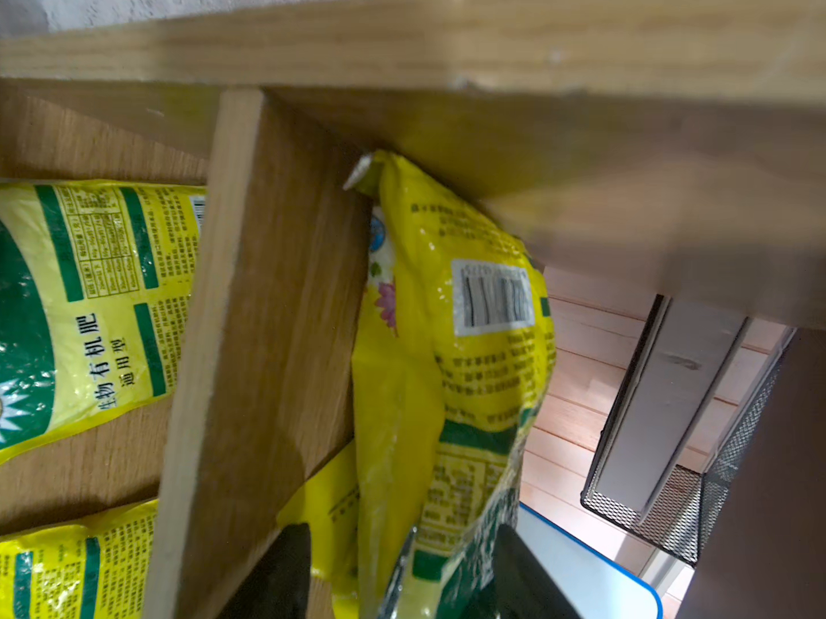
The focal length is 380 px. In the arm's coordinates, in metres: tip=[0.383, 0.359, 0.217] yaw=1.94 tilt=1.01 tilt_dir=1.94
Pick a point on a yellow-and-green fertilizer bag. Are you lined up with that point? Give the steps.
Yellow-and-green fertilizer bag: at (446, 373)
Spot straight below the gripper: (407, 545)
Offset right in the picture ≈ 0.013 m
Offset up in the picture ≈ 0.041 m
Picture right, in the arm's axes = (cos(yaw), sin(yaw)) = (cos(1.94), sin(1.94)) = (-0.361, 0.933)
Picture up, in the arm's axes = (-sin(yaw), cos(yaw)) = (-0.933, -0.361)
Move = offset right × picture right + offset up × picture up = 0.013 × (-0.361, 0.933) + 0.041 × (-0.933, -0.361) = (-0.043, -0.003) m
New position = tip + move = (0.383, 0.359) + (-0.043, -0.003) = (0.340, 0.356) m
Distance to move = √((-0.043)² + (-0.003)²) = 0.043 m
Lined up (within 0.02 m)? 0.043 ≥ 0.02, so no
